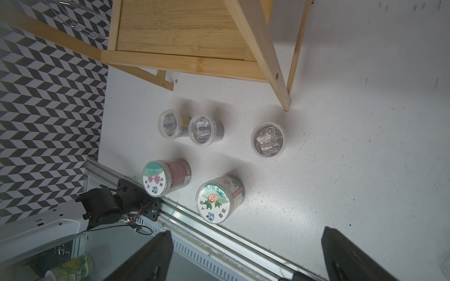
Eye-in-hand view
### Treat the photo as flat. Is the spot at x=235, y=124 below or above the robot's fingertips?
The spot at x=235, y=124 appears above the robot's fingertips in the photo.

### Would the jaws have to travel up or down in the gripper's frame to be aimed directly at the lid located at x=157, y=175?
Move the gripper down.

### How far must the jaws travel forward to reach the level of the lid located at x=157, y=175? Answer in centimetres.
Looks like 23.6 cm.

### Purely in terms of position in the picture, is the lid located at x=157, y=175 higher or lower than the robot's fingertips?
In the picture, the lid located at x=157, y=175 appears higher than the robot's fingertips.

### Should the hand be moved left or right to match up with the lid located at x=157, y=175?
The answer is left.

